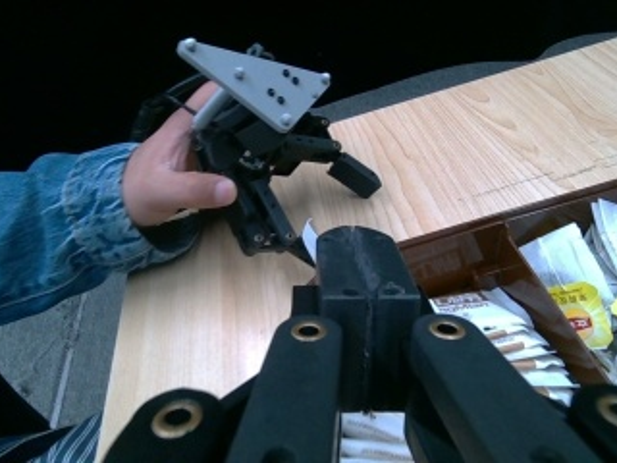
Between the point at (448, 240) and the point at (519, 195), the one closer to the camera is the point at (448, 240).
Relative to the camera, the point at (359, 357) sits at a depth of 8.2 cm.
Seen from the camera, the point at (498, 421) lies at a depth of 5.3 cm.
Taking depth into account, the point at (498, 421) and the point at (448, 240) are 18.0 cm apart.
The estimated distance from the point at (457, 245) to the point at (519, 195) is 11.3 cm.
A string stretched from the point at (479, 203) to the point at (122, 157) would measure 26.1 cm.
